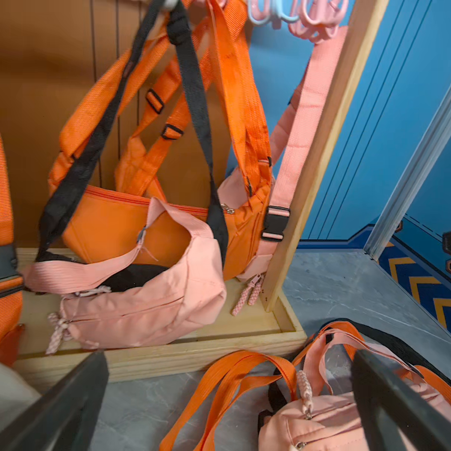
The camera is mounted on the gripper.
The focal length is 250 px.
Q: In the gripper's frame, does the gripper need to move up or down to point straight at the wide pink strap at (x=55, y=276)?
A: down
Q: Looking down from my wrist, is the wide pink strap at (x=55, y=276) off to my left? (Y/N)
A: Y
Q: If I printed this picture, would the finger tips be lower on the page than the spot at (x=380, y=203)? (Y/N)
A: Y
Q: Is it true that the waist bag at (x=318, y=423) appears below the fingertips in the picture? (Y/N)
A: Y
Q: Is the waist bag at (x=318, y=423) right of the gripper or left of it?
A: right
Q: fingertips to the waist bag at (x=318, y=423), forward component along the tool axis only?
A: 9.5 cm
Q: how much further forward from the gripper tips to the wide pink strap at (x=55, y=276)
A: 20.6 cm
